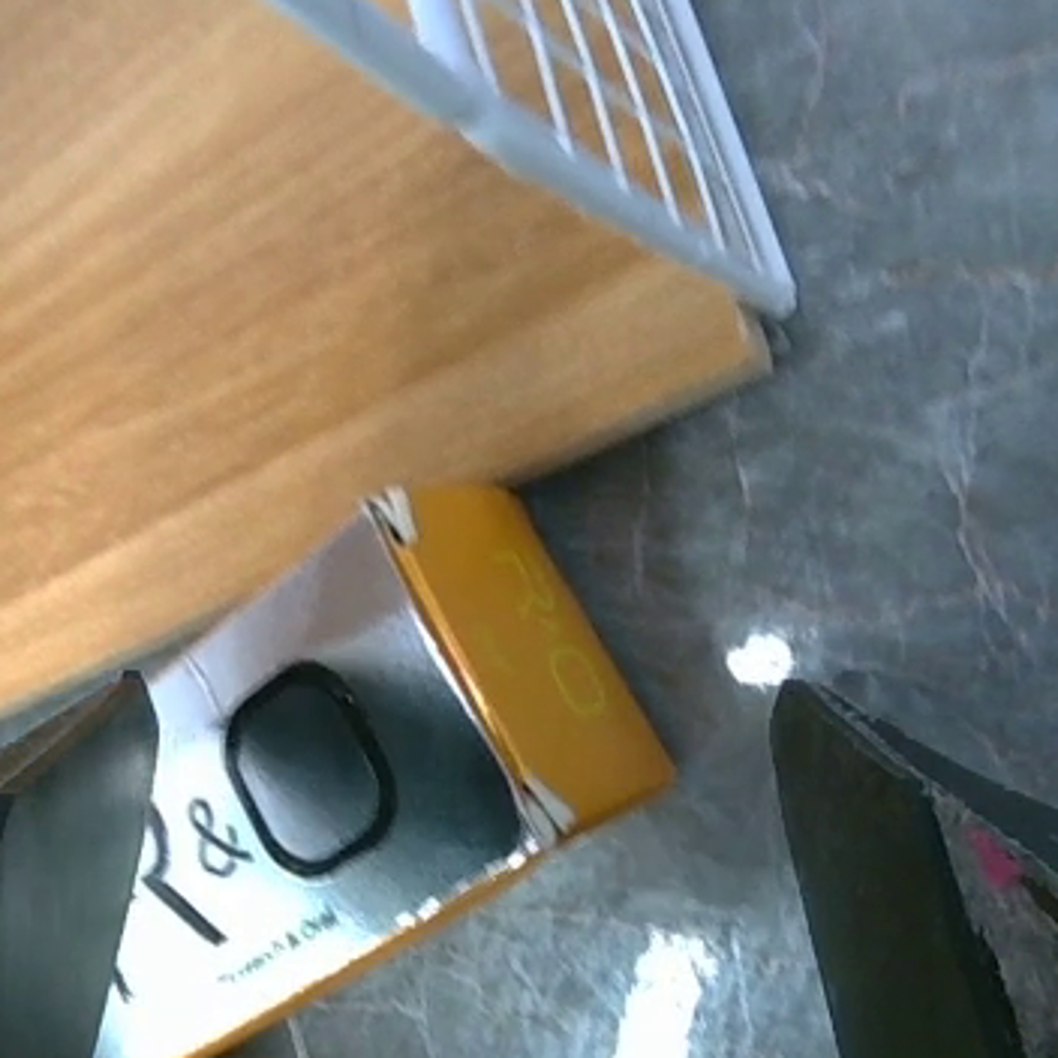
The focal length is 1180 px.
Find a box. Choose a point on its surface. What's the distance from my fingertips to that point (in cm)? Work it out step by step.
Where the fingertips would meet: at (463, 717), depth ≈ 14.9 cm
Box: at (407, 716), depth ≈ 13.8 cm
Ahead = object depth − fingertip depth = 13.8 − 14.9 = -1.1 cm
Right of the fingertips ≈ -0.6 cm
Down from the fingertips ≈ -0.2 cm
Distance = √(ahead² + right² + down²) = √((-1.1)² + (-0.6)² + (-0.2)²) = 1.3 cm
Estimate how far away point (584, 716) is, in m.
0.151
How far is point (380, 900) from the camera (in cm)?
14.0
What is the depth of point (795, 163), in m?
0.160
